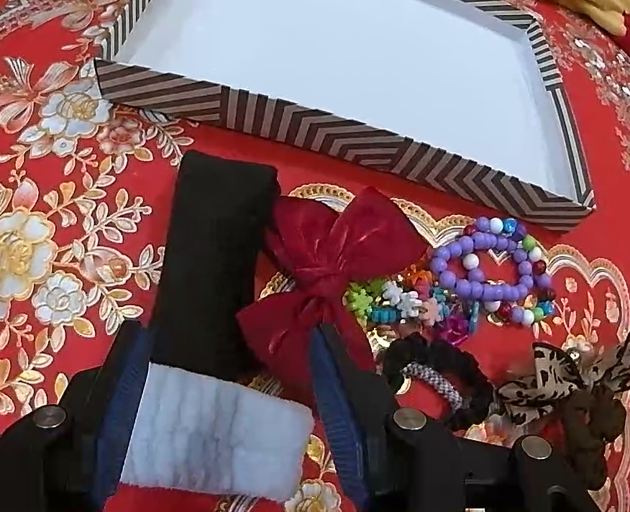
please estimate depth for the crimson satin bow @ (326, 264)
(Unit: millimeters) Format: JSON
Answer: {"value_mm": 206}
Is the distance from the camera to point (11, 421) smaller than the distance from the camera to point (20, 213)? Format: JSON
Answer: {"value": true}
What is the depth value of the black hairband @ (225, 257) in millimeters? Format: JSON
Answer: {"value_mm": 188}
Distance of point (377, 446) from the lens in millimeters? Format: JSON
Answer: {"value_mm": 78}
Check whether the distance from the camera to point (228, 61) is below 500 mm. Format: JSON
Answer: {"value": true}
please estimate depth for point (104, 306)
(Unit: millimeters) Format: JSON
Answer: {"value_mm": 195}
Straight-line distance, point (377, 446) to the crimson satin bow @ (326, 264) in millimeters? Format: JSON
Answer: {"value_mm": 132}
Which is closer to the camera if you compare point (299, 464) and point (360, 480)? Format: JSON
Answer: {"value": "point (360, 480)"}
